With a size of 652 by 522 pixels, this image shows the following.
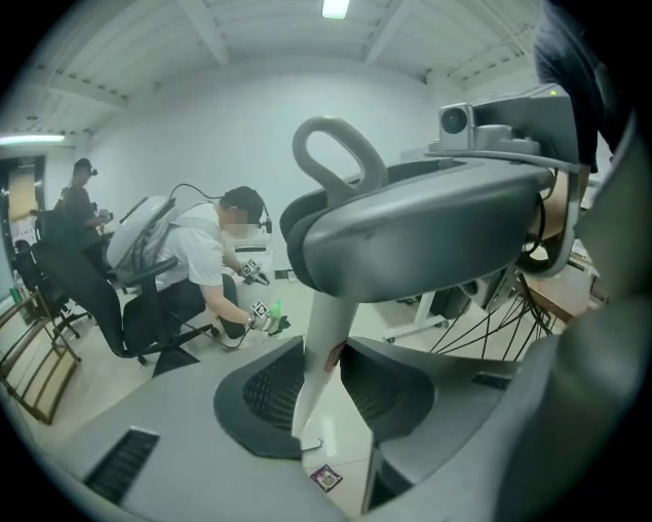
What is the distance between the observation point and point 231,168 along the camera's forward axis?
51.45 inches

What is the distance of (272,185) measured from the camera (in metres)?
1.453

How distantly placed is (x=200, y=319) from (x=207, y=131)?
6.356 ft

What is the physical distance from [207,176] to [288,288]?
5.064ft

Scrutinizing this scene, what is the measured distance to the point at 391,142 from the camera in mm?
1437

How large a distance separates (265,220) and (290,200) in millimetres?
404

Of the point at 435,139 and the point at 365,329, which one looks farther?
the point at 435,139

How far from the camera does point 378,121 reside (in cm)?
133.2

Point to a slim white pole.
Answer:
(305, 414)

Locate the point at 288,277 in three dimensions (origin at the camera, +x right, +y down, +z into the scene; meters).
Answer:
(-0.460, 0.207, 1.834)

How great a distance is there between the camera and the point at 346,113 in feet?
4.158

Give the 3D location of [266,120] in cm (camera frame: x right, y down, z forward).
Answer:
(-60.5, -144.7, 118.5)

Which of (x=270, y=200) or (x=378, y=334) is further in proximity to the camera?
(x=270, y=200)

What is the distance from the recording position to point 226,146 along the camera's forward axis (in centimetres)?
120.9

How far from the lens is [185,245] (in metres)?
0.505

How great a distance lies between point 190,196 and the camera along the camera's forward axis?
51.42 inches

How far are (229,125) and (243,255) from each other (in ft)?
4.634
